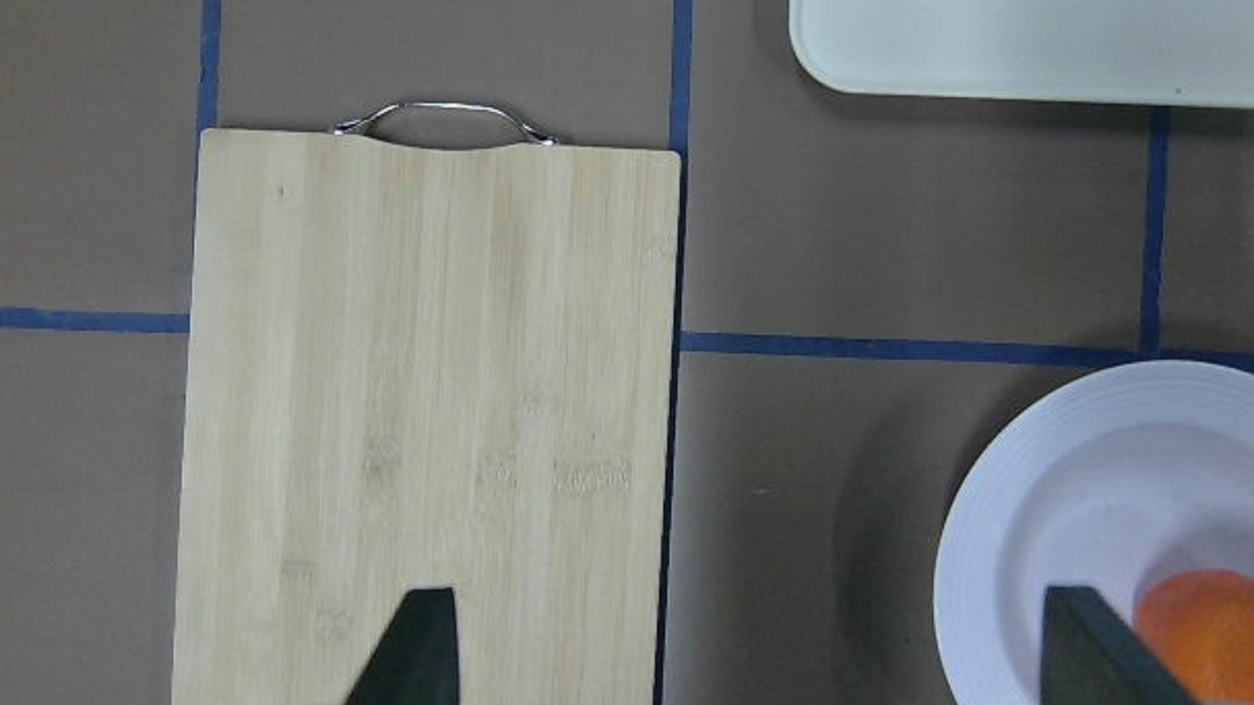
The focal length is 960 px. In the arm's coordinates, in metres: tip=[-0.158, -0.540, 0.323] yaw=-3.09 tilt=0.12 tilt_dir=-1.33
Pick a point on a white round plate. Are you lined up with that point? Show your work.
White round plate: pixel (1153, 470)
Spot straight below the gripper: (706, 388)
Error right in the image ~ 0.219 m
Error up in the image ~ -0.040 m
Image right, in the arm's axes = (cos(yaw), sin(yaw)) = (cos(-3.09), sin(-3.09)) = (-0.999, -0.052)
Image up, in the arm's axes = (-sin(yaw), cos(yaw)) = (0.052, -0.999)
Move = error right * image right + error up * image up = 0.219 * (-0.999, -0.052) + (-0.040) * (0.052, -0.999) = (-0.221, 0.029) m
Goal = tip + move = (-0.158, -0.540) + (-0.221, 0.029) = (-0.379, -0.511) m
Length of the move = sqrt((-0.221)**2 + 0.029**2) = 0.223 m
Lined up (within 0.02 m)? 0.223 >= 0.02, so no
